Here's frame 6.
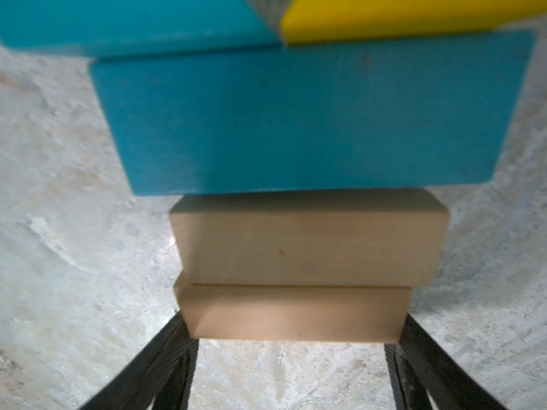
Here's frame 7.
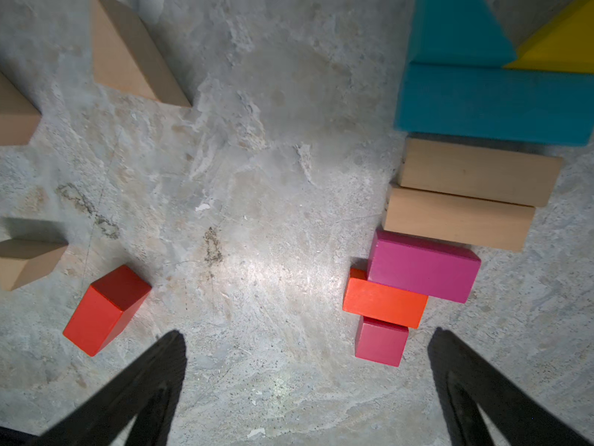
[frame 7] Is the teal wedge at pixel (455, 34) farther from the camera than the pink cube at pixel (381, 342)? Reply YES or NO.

NO

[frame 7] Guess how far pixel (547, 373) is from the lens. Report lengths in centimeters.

17.1

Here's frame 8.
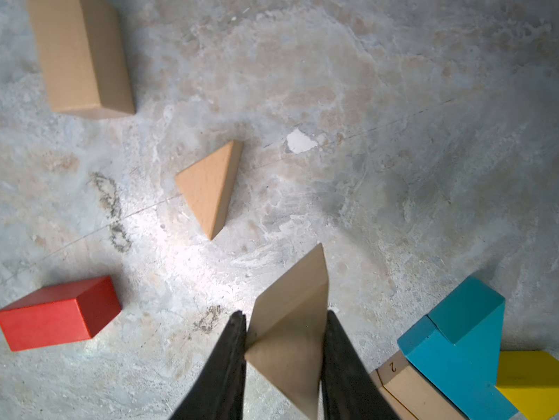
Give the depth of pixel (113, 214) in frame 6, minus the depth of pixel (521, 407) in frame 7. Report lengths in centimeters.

2.4

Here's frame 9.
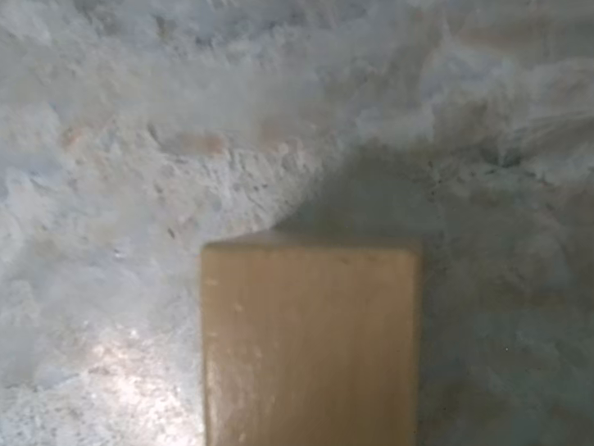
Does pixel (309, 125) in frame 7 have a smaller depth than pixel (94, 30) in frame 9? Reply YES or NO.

NO

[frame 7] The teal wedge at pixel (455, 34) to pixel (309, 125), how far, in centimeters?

7.9

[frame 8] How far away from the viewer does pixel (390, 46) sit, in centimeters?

14.8

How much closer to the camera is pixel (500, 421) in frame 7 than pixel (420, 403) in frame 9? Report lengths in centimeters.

3.4

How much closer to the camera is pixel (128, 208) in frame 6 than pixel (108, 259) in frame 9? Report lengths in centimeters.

2.5

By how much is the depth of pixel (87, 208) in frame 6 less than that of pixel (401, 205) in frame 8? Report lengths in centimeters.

7.8

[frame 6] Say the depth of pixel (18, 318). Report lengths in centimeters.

11.0

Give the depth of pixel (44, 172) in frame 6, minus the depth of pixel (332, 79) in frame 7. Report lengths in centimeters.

-6.3

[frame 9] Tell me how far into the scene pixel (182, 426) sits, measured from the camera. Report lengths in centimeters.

10.7

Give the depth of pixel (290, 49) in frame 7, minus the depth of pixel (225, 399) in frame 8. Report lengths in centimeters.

7.7

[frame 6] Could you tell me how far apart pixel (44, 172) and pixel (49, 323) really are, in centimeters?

7.0

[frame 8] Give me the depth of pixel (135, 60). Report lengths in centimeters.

15.1

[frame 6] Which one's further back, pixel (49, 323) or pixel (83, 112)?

pixel (49, 323)

